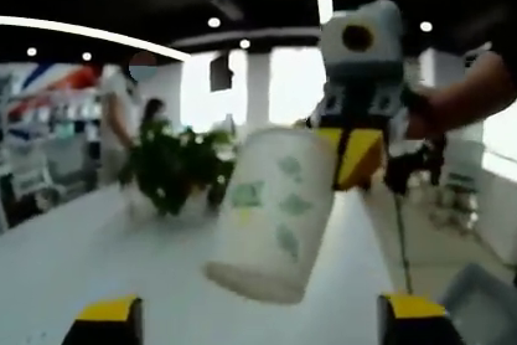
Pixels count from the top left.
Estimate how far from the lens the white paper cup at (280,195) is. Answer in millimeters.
129 mm
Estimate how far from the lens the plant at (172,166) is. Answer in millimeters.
665 mm
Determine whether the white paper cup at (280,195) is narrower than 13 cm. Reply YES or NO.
YES
